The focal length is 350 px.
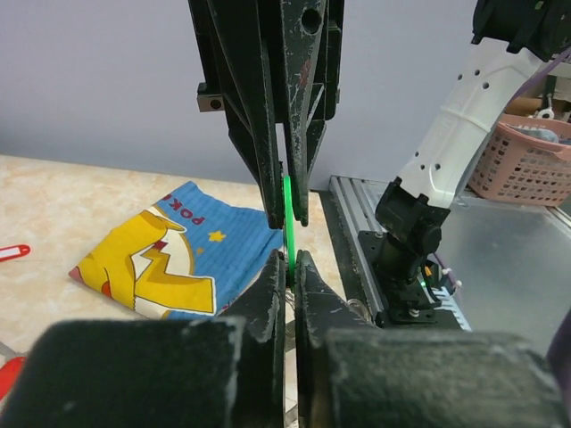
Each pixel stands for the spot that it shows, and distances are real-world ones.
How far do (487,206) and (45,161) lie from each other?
3.056ft

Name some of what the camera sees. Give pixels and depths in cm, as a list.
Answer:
- red tag (11, 252): 44.7 cm

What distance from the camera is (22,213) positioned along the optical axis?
1.695 feet

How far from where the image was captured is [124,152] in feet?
2.391

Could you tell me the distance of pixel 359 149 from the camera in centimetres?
76.8

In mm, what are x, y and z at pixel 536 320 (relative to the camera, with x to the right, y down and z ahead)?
(367, 158, 513)

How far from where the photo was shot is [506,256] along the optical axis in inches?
25.34

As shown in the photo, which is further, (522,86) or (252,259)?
(252,259)

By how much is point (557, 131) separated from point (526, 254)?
1.149 feet

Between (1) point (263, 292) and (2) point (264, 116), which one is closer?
(1) point (263, 292)

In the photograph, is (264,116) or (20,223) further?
(20,223)

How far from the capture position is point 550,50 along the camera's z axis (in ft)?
1.154

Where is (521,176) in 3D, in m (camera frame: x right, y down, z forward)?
(0.524, -0.087, 0.782)

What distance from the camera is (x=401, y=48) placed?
2.151 ft

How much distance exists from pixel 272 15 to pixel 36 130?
2.472 feet

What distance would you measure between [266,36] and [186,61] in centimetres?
57.1

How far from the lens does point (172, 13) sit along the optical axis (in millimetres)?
597

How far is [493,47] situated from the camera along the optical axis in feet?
1.197
